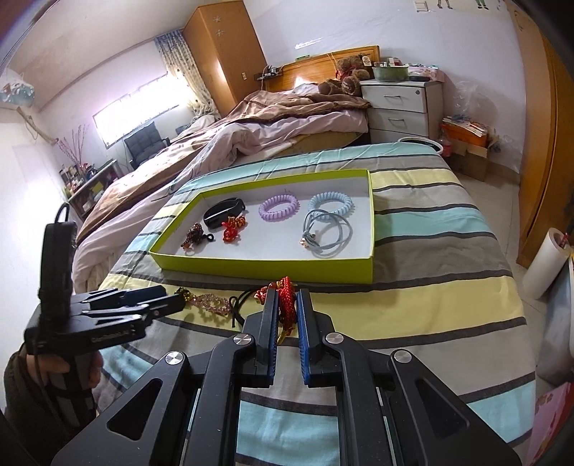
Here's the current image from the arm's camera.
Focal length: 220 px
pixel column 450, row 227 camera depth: 18 centimeters
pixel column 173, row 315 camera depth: 21 centimeters
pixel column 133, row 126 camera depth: 204 centimeters
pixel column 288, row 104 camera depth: 120 centimeters
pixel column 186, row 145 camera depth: 141 centimeters
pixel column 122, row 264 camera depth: 32 centimeters
